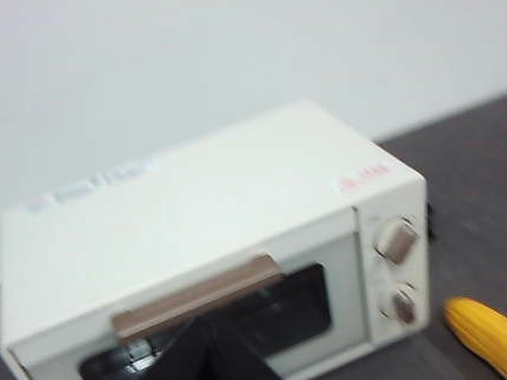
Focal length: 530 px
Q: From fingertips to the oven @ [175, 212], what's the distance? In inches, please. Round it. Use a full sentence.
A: The oven @ [175, 212] sits 14 in from the gripper's fingertips.
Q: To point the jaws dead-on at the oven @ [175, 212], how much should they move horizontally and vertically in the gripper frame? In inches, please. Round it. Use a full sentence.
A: The alignment correction needed for the oven @ [175, 212] in the gripper's frame is 1 in left and 3 in down.
